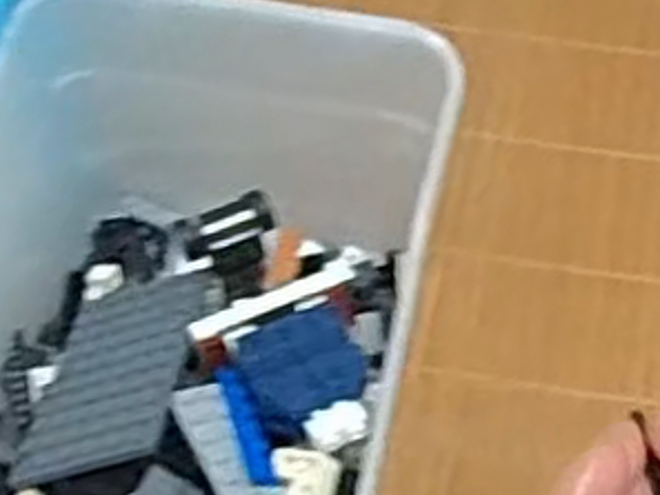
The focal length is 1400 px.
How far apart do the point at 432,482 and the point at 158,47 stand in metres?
0.180

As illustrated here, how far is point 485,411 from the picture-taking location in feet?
1.675

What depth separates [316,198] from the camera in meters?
0.553

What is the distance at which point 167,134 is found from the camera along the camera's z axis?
541 millimetres

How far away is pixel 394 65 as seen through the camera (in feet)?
1.574

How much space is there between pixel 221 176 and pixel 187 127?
0.090 feet

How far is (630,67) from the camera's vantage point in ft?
1.995

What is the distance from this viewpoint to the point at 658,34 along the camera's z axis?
61.7 centimetres

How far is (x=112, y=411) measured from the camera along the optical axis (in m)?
0.423

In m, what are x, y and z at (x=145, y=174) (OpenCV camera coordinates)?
(-0.072, -0.029, 0.558)

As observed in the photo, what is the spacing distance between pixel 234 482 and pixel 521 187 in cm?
23.1

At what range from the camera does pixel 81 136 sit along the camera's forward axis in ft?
1.759

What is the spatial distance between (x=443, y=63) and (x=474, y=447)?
140 mm

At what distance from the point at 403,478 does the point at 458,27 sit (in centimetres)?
22.3

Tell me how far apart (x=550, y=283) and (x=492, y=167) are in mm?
66

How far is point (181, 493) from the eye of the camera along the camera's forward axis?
393mm

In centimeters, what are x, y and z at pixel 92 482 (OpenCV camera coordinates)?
(-6.8, 6.7, 40.7)

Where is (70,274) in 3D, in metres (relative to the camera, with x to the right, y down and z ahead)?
(-0.098, 0.010, 0.539)
